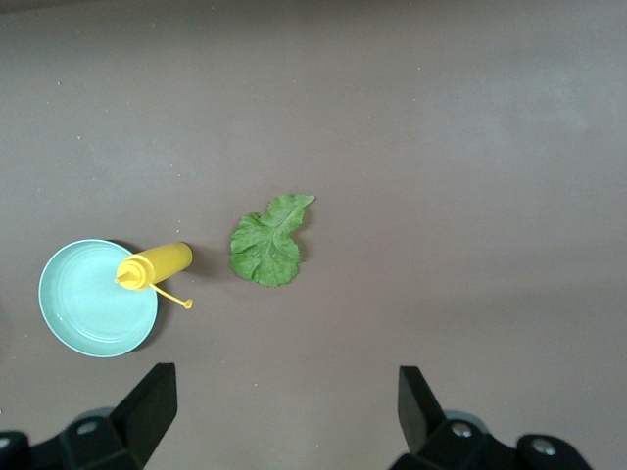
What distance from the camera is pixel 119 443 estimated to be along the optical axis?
104mm

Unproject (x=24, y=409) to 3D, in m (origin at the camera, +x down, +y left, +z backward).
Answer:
(0.311, 0.523, -0.673)

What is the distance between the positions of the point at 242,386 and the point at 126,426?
0.572 meters

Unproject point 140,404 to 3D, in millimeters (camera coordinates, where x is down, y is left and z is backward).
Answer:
(53, 55, -119)

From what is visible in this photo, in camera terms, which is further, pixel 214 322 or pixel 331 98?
pixel 214 322

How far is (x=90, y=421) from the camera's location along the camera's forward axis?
0.354 ft

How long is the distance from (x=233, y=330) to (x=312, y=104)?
38.7 centimetres

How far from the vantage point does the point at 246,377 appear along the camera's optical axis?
0.642 metres

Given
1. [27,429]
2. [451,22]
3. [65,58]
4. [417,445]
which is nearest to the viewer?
[417,445]

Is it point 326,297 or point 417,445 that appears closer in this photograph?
point 417,445

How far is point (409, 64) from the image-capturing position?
0.566 meters

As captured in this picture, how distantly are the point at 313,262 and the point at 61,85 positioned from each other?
49.1cm

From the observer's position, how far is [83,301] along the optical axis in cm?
63.3

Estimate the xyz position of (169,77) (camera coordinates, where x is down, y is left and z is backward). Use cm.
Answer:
(-24.8, 22.8, -58.7)

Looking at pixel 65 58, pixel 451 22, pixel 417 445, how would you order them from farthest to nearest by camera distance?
pixel 65 58, pixel 451 22, pixel 417 445

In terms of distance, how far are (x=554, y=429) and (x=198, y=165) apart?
2.383ft

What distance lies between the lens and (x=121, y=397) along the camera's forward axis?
66.0 centimetres

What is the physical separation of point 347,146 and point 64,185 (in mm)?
467

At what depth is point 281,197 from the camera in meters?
0.599

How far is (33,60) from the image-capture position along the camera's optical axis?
0.595m

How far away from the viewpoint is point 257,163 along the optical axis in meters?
0.596

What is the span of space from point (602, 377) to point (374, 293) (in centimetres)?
39.2

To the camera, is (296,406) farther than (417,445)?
Yes
